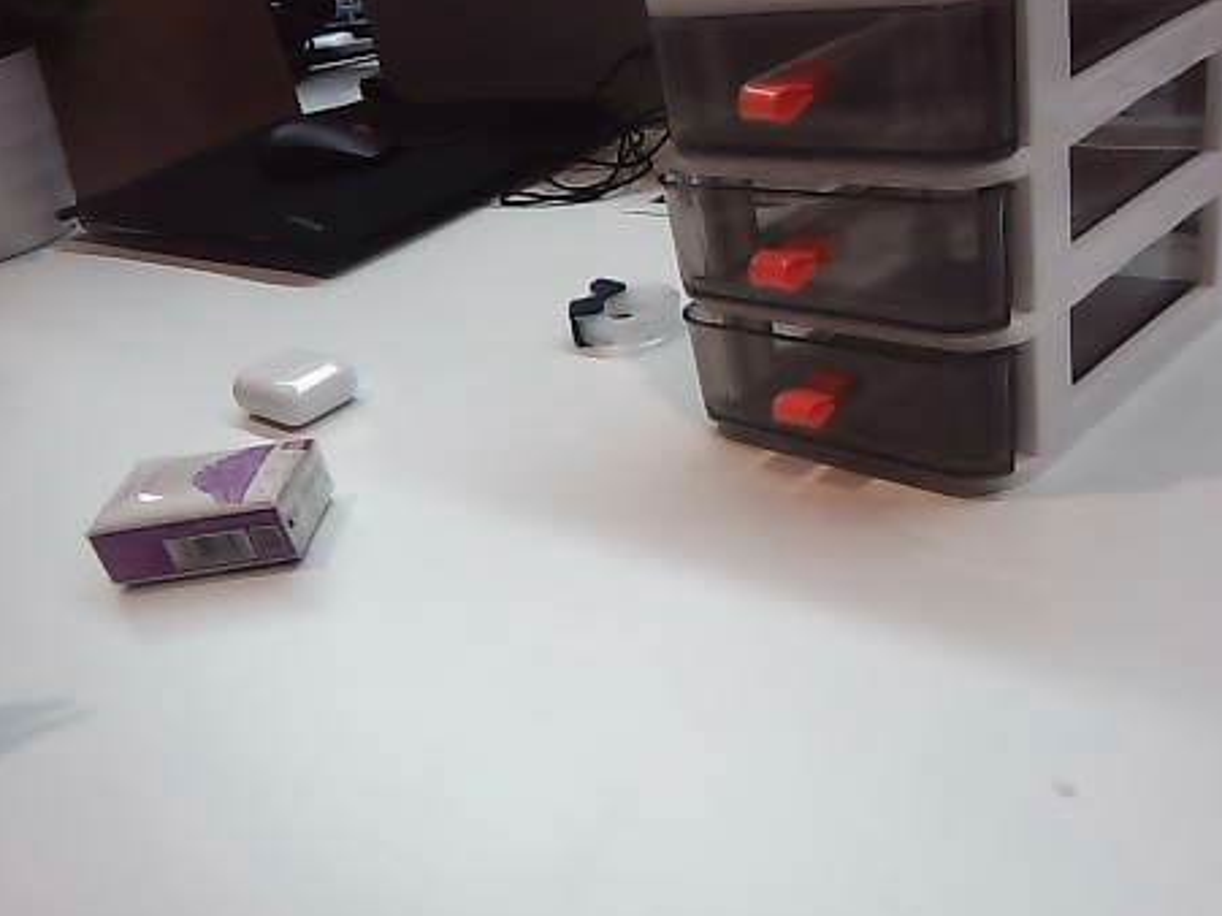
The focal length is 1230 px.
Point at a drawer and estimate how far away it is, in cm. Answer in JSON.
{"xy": [949, 188], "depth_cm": 35.1}
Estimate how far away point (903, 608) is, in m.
0.363
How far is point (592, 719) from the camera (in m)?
0.350
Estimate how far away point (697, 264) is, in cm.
43.7
